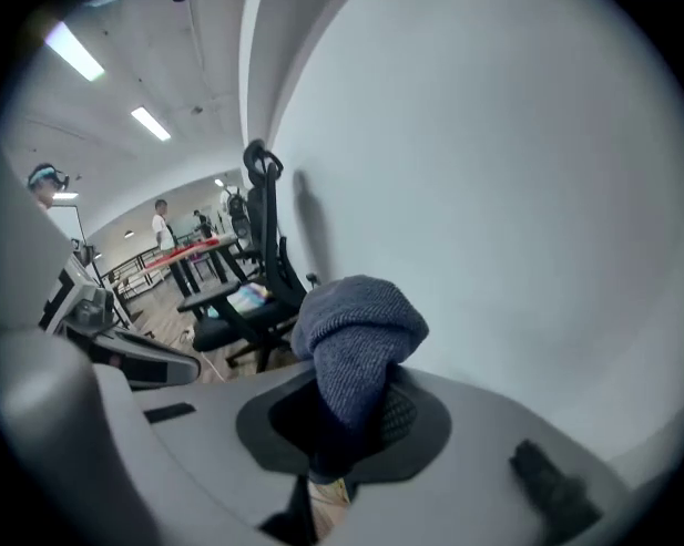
From the viewpoint of this photo, the blue-grey cloth at [355, 336] is 72mm away.
Point [401, 249] has a depth from the camera of 337mm.
From the lens, point [410, 326] is about 75mm away.
